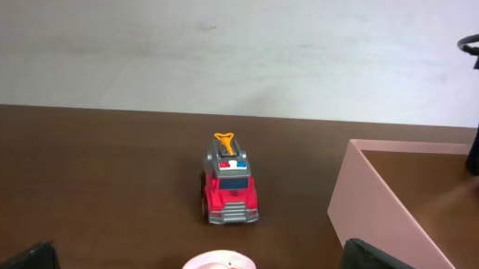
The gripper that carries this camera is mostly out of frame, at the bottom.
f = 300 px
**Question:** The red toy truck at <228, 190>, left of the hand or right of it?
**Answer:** From the hand's current position, the red toy truck at <228, 190> is to the right.

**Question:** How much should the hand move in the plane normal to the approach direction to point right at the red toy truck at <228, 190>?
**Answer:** Aligning the claw with the red toy truck at <228, 190> in the tool frame takes 3.1 centimeters to the right and 11.5 centimeters down.

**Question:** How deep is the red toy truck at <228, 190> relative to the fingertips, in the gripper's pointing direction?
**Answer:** Only counting the approach direction, the red toy truck at <228, 190> is forward of the fingertip plane by 21.1 centimeters.

